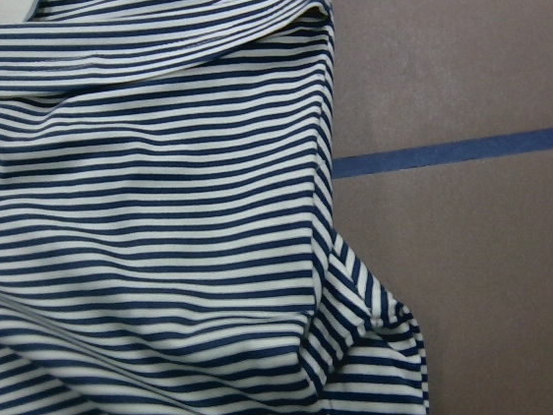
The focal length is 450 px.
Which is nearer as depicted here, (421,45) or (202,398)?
(202,398)

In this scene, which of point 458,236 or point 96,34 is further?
point 96,34

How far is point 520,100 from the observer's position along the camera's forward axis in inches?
8.05

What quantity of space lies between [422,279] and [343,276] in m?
0.033

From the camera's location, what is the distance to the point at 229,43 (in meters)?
0.232

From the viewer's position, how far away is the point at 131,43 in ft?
0.790

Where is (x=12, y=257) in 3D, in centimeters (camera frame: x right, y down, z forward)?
(-11.8, 2.2, 20.6)

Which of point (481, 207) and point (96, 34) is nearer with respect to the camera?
point (481, 207)

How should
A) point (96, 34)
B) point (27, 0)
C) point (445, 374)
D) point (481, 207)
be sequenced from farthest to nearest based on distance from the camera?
1. point (27, 0)
2. point (96, 34)
3. point (481, 207)
4. point (445, 374)

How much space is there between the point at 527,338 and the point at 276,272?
10.0 centimetres

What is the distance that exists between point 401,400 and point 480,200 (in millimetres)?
89

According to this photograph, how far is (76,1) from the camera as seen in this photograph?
0.263m

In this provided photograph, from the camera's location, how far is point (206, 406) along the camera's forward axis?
0.555ft

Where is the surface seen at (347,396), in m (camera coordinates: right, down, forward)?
(0.026, 0.070, 0.166)

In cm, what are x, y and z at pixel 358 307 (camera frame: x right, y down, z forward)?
(3.2, 3.8, 17.3)

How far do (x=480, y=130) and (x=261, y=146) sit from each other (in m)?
0.099

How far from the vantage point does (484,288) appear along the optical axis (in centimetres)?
17.8

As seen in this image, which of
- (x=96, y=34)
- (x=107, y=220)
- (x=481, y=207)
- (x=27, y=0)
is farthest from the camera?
(x=27, y=0)

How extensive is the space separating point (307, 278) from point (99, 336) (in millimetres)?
87

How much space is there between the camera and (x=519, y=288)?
0.176 metres

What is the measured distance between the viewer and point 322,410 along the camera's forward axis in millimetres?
165

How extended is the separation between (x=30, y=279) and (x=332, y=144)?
147mm

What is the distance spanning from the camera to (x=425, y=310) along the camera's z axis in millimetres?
178
